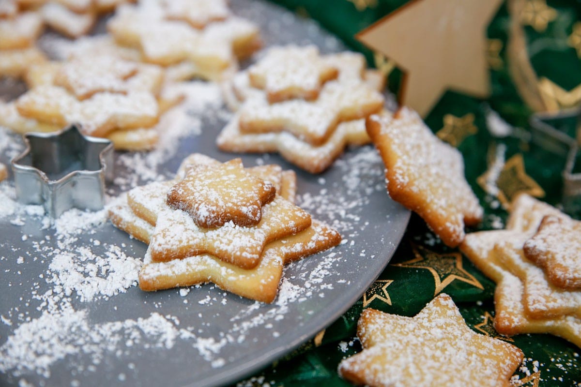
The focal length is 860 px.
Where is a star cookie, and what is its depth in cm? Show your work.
Location: (208, 263)
Opposite edges: (112, 221), (339, 242)
Span in the image = √((339 - 112)² + (242 - 221)²) = 228 px
Physical span ≈ 6.7 cm
Distance = focal length × physical span / span in the image = 860 × 6.7 / 228 = 25.3 cm
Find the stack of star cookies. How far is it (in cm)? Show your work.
Location: (221, 227)
Opposite edges: (113, 222), (337, 232)
Span in the image = √((337 - 113)² + (232 - 222)²) = 224 px
Physical span ≈ 6.7 cm
Distance = focal length × physical span / span in the image = 860 × 6.7 / 224 = 25.7 cm
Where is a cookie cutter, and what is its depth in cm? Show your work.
Location: (63, 171)
Opposite edges: (14, 176), (113, 164)
Span in the image = √((113 - 14)² + (176 - 164)²) = 100 px
Physical span ≈ 3.2 cm
Distance = focal length × physical span / span in the image = 860 × 3.2 / 100 = 27.5 cm
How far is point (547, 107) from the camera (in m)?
0.35
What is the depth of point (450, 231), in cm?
27.6
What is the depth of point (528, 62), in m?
0.35
